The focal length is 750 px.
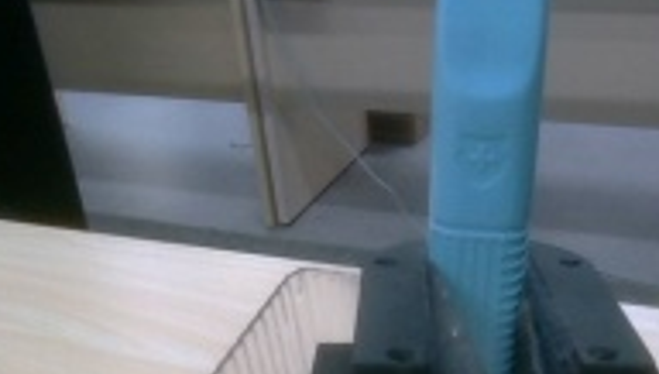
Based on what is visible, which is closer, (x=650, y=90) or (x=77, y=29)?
(x=650, y=90)

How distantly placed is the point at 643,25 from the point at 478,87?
4.659 feet

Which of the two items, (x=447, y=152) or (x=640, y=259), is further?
(x=640, y=259)

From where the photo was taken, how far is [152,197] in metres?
2.106

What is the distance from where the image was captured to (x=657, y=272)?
1571 millimetres

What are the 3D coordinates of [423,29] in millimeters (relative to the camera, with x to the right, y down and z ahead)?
(192, -312, 1508)

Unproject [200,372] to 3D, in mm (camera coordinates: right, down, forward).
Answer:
(-67, 98, 395)

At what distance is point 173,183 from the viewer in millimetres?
2169

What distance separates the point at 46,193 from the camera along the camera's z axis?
1.493 meters

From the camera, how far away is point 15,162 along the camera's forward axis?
146.6 cm

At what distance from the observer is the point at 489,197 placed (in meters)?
0.088

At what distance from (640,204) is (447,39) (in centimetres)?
192.9

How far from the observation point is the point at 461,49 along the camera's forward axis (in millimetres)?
84

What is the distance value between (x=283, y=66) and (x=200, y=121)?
0.986 meters

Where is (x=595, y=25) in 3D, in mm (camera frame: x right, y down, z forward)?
(500, -302, 1386)

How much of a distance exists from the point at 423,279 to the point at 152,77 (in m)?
1.778

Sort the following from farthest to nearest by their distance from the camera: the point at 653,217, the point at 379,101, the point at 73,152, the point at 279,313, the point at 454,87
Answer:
the point at 73,152
the point at 653,217
the point at 379,101
the point at 279,313
the point at 454,87

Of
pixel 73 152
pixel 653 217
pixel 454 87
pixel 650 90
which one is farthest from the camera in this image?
pixel 73 152

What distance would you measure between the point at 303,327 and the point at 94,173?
84.91 inches

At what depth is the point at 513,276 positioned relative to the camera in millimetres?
90

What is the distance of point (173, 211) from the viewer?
201.9cm

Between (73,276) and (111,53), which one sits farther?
(111,53)
